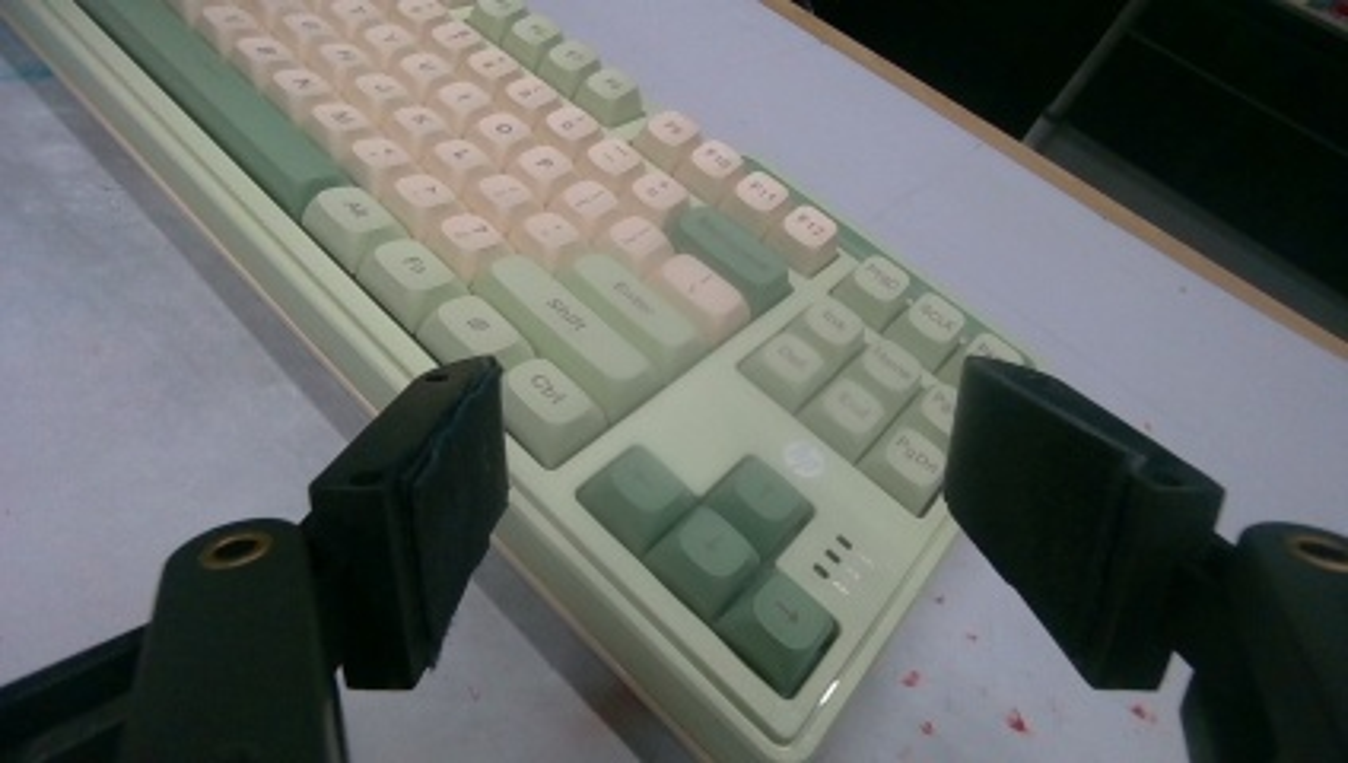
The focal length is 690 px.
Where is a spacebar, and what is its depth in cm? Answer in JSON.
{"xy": [284, 160], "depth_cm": 17.5}
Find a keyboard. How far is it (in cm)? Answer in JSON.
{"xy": [433, 170], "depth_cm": 19.3}
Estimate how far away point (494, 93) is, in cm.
22.2
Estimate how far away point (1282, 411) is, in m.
0.303
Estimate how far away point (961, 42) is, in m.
1.553
